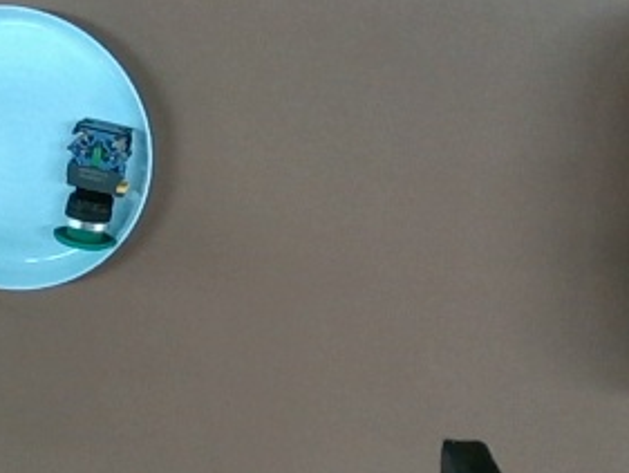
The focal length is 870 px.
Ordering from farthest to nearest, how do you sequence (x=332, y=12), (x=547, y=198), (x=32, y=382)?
(x=32, y=382) > (x=547, y=198) > (x=332, y=12)

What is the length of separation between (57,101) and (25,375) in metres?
0.193

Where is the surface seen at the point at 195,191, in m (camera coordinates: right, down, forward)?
(-0.077, -0.030, 0.559)

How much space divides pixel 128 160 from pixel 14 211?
89mm

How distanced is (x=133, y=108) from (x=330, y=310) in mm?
184

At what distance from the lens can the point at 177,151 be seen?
21.67 inches

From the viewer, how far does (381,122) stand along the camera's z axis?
0.545 meters

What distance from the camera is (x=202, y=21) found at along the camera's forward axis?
1.722 feet

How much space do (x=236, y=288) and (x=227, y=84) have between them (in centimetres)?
13.5

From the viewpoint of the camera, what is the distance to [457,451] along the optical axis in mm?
149

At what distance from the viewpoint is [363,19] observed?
526 millimetres

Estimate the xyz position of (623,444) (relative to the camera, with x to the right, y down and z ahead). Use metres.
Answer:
(0.204, 0.136, 0.614)

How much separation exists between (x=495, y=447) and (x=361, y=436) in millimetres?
90

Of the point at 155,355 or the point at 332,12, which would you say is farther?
the point at 155,355

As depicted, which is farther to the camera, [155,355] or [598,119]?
[155,355]

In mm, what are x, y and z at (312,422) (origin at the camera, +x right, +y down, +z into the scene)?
(-3, 124, 609)

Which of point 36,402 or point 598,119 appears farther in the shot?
point 36,402

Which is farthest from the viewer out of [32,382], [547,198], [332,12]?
[32,382]

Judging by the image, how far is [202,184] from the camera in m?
0.557

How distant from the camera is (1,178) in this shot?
553 millimetres

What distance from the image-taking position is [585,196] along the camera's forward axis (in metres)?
0.561

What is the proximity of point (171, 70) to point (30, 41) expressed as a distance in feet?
0.300

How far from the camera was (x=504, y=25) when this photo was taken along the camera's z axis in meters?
0.527
